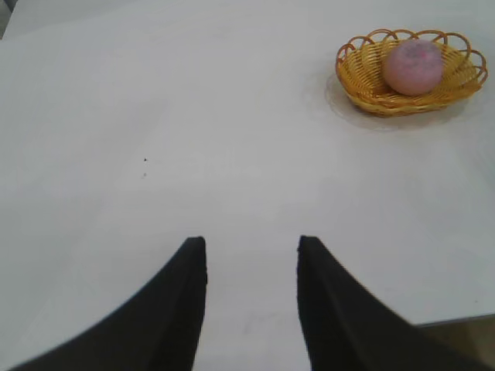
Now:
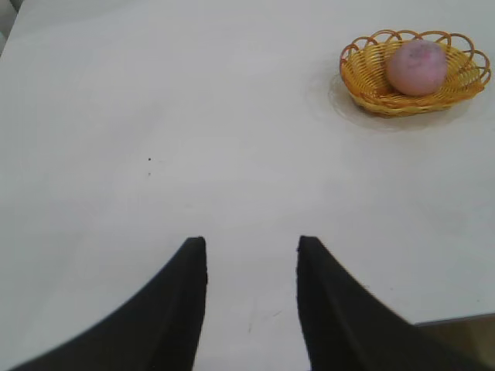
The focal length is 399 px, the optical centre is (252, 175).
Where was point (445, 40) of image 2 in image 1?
[442, 39]
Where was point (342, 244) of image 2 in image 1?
[339, 244]
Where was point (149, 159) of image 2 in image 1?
[145, 160]
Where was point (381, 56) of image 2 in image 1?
[377, 56]
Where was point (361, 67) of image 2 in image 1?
[357, 67]
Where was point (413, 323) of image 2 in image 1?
[414, 324]
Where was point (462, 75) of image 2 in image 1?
[459, 74]
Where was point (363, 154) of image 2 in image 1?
[360, 154]
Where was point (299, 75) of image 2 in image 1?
[296, 75]
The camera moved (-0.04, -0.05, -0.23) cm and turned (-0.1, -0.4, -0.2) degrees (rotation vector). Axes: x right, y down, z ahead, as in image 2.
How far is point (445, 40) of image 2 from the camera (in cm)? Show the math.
Same point in image 1: (442, 39)
Lens distortion: small
With the camera's turn undone = (442, 39) rotated by (0.1, 0.4, 0.2) degrees = (446, 38)
Shift in y = 38 - 40 = -2 px, too small to triangulate
Depth ≈ 52.4 cm
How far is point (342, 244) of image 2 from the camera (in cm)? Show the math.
Same point in image 1: (339, 244)
Lens distortion: small
With the camera's turn undone = (339, 244) rotated by (0.1, 0.4, 0.2) degrees = (342, 244)
Shift in x = 342 - 342 = 0 px, too small to triangulate
Depth ≈ 36.3 cm
